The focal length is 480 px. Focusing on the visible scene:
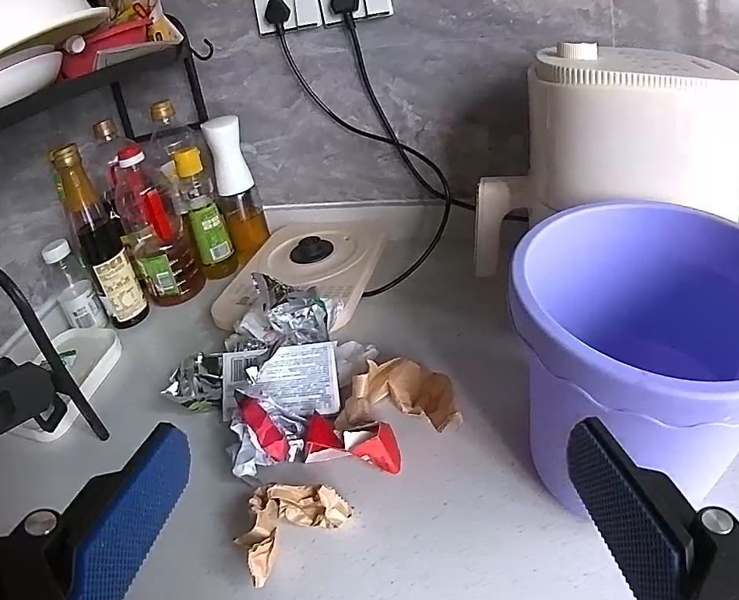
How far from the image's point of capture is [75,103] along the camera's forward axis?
0.564 metres

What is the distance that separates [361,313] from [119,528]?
0.460 meters

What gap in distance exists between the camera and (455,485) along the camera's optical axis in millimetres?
335

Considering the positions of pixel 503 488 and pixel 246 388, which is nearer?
pixel 503 488

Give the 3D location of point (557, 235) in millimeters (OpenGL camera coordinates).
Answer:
(125, 42, -299)

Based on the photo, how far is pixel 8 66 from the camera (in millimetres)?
289

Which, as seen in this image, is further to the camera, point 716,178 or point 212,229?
point 212,229

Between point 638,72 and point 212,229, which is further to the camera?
point 212,229

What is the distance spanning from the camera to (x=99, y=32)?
412 millimetres

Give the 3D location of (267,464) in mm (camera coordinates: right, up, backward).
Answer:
(-80, -129, -354)

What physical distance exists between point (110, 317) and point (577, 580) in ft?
1.976

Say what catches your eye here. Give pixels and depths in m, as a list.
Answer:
- empty purple bucket (664, 344): 0.336 m
- white labelled packet (299, 375): 0.406 m

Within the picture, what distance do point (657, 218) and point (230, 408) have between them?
38.1 cm

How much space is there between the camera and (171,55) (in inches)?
20.97

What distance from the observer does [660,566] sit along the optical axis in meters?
0.061

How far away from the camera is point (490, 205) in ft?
1.496

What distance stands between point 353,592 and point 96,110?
71.3 cm

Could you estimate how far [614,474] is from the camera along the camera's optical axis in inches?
3.25
